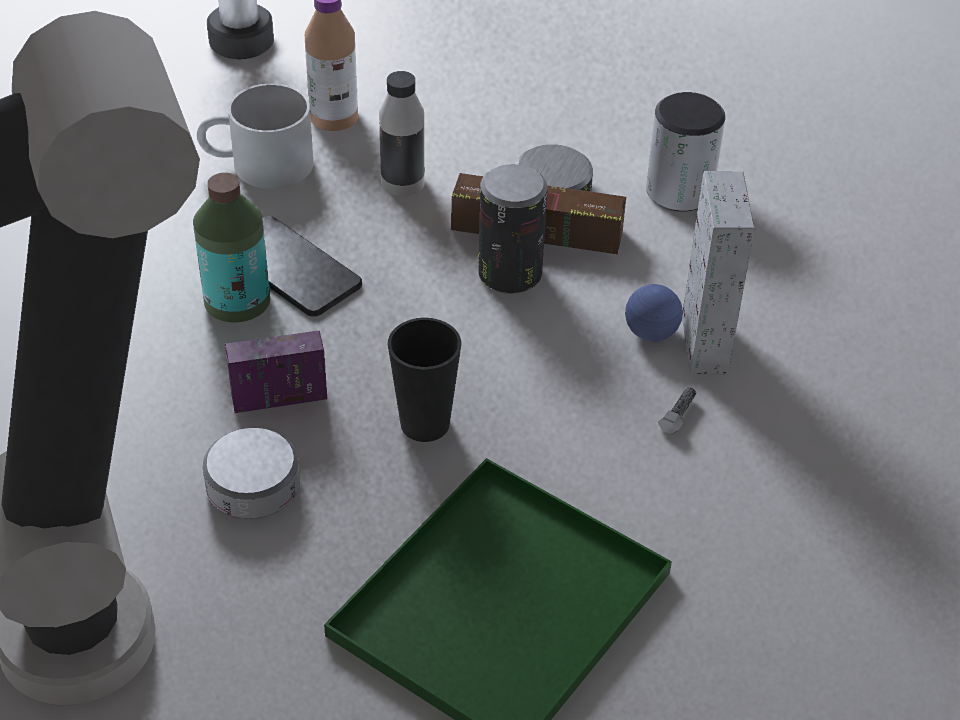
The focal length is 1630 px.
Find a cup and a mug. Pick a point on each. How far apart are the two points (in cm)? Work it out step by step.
Cup: pixel (424, 385), depth ≈ 145.1 cm
Mug: pixel (266, 148), depth ≈ 173.4 cm
Gap across the image ≈ 30.6 cm
Depth gap = 173.4 − 145.1 = 28.3 cm
Straight-line distance = √(gap across the image² + depth gap²) = √(30.6² + 28.3²) = 41.7 cm
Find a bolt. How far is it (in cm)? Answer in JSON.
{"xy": [674, 416], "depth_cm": 152.0}
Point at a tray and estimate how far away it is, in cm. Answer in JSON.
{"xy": [499, 601], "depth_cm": 138.6}
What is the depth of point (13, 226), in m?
1.721
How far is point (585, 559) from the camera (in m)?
1.419
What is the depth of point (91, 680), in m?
1.289
